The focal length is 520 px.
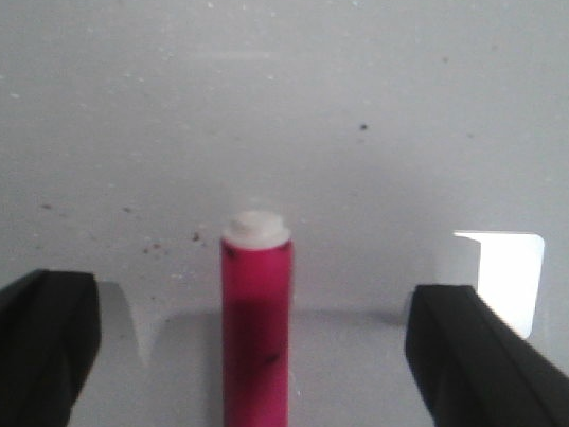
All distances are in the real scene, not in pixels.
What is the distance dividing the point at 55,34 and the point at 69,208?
0.135ft

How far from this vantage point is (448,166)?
12.5 centimetres

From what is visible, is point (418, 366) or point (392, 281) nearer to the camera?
point (418, 366)

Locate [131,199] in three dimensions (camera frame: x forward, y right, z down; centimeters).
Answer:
(12.6, -3.7, -0.3)

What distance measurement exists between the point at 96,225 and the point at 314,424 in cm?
7.6

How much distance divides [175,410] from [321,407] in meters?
0.038

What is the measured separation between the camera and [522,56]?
12.0cm

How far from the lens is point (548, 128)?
123 mm

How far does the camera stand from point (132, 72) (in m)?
0.120

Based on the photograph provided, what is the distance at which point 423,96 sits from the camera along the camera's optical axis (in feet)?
0.398

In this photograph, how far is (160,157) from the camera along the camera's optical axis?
124mm

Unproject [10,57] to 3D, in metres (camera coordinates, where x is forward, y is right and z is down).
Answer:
(0.119, -0.064, -0.036)

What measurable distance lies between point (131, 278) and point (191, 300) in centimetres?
1.6

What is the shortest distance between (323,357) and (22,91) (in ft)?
0.323

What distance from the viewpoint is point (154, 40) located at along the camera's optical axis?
0.388 ft

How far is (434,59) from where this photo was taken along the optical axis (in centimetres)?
12.0

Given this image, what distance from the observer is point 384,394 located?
138 mm

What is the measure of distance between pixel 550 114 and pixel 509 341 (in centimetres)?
5.8

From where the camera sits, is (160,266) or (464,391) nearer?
(464,391)

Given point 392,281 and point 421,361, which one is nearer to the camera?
point 421,361

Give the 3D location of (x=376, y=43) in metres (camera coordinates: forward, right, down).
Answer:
(0.119, 0.021, -0.039)
